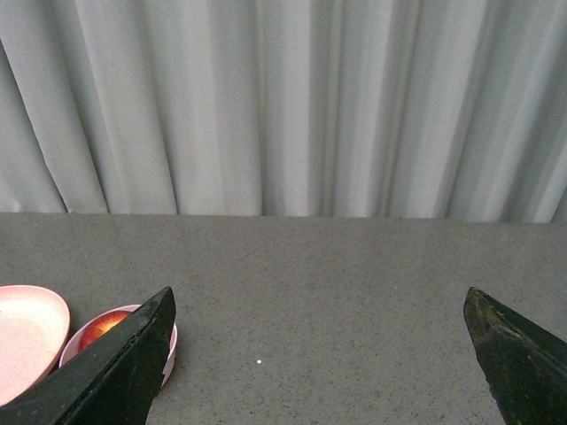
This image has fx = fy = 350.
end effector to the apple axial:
8.6 in
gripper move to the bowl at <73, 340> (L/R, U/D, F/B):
9.6 in to the left; 9.8 in down; 7.6 in forward
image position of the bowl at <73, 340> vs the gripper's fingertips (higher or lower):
lower
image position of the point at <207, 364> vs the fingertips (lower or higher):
lower
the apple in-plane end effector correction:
8.9 in to the left; 9.8 in down
